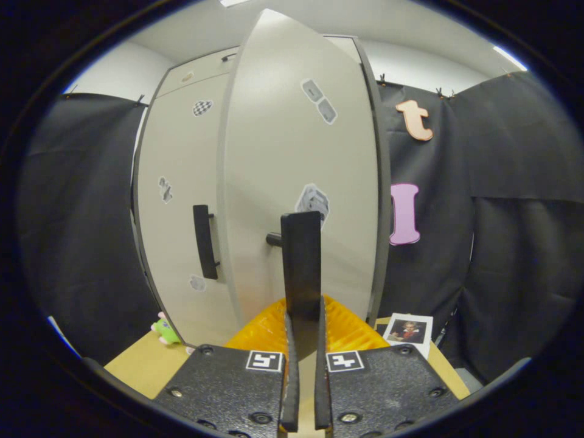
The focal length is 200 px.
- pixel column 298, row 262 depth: 111 mm
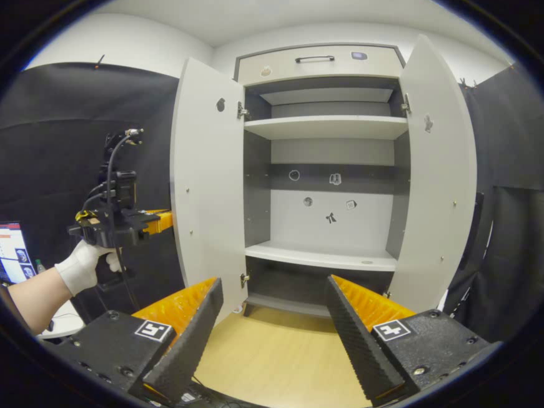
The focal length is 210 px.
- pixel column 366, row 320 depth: 81 mm
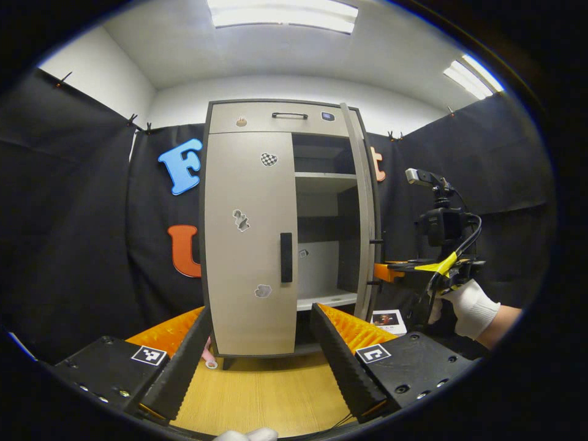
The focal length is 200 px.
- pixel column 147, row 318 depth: 717 mm
